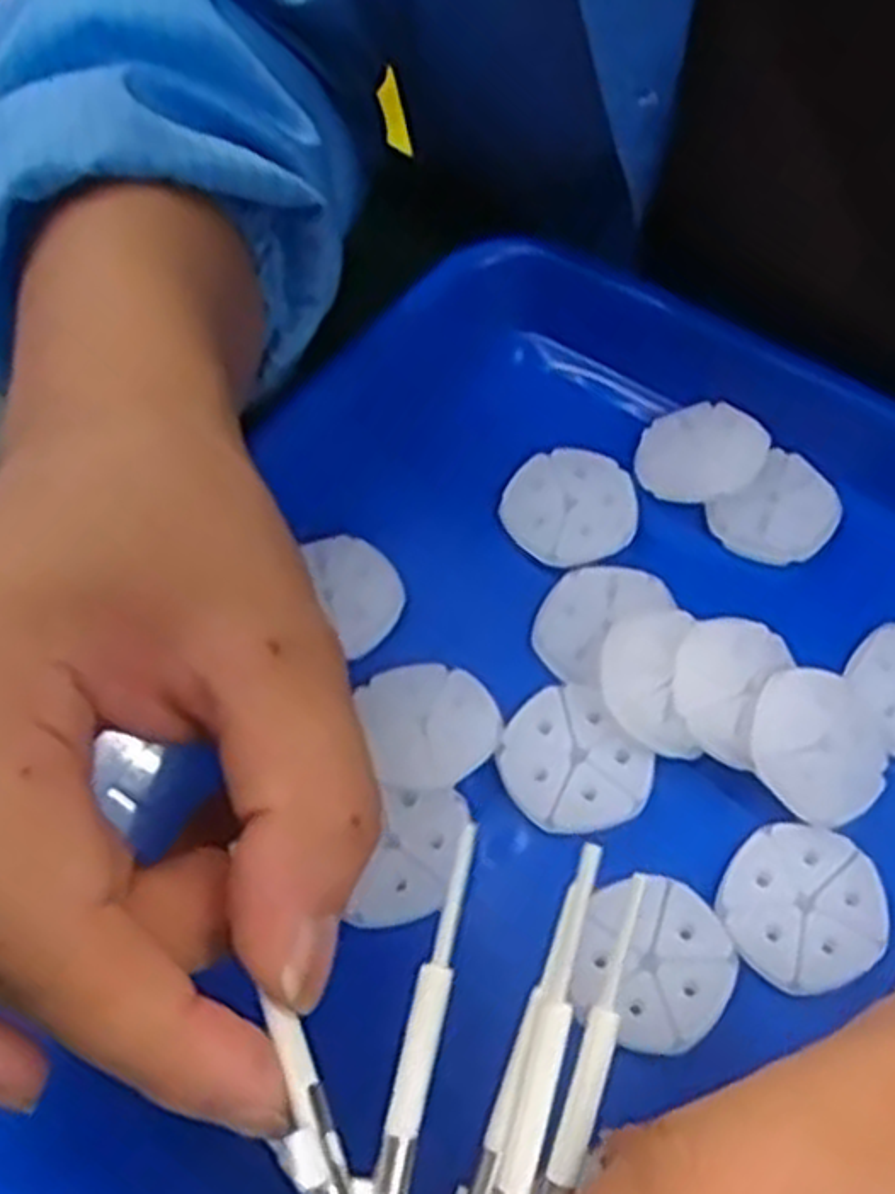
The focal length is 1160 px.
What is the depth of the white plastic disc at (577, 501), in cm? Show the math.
Endpoints: (498, 509), (639, 509)
True span ≈ 4.0 cm
Apparent span = 639 - 498 = 141 px
Depth = focal length · true span / apparent span = 1160 · 4.0 / 141 = 32.9 cm
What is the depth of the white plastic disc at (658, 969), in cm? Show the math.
Endpoints: (655, 874), (655, 1056)
True span ≈ 4.2 cm
Apparent span = 1056 - 874 = 182 px
Depth = focal length · true span / apparent span = 1160 · 4.2 / 182 = 26.8 cm
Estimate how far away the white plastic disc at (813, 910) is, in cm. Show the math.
Endpoints: (714, 907), (889, 907)
True span ≈ 4.1 cm
Apparent span = 889 - 714 = 175 px
Depth = focal length · true span / apparent span = 1160 · 4.1 / 175 = 27.2 cm
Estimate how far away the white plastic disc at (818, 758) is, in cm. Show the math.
Endpoints: (818, 669), (818, 826)
True span ≈ 3.9 cm
Apparent span = 826 - 669 = 157 px
Depth = focal length · true span / apparent span = 1160 · 3.9 / 157 = 28.8 cm
